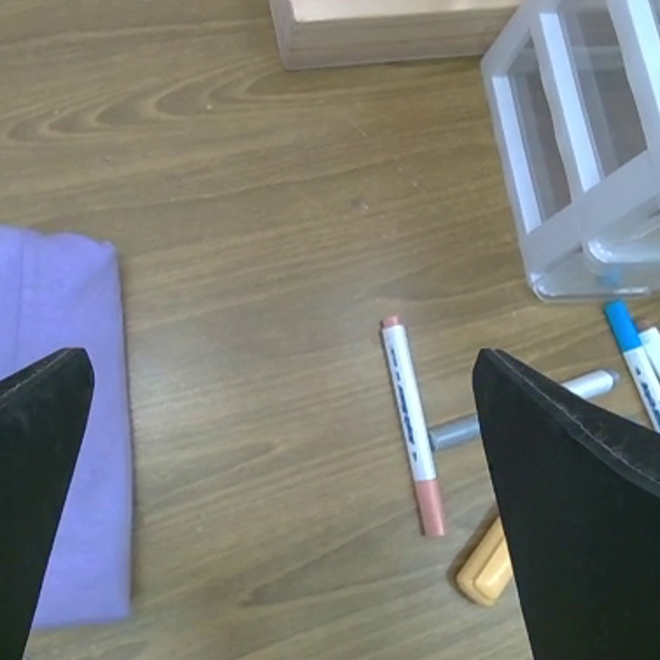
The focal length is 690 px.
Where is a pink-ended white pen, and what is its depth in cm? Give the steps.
Position in the image: (396, 347)
Endpoints: (390, 317), (437, 536)
Size in the image = √((437 - 390)² + (536 - 317)²) = 224 px
Physical size ≈ 12.2 cm
Depth = focal length · physical size / size in the image = 690 · 12.2 / 224 = 37.6 cm
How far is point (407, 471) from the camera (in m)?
0.381
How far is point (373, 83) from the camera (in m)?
0.445
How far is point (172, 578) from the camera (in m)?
0.348
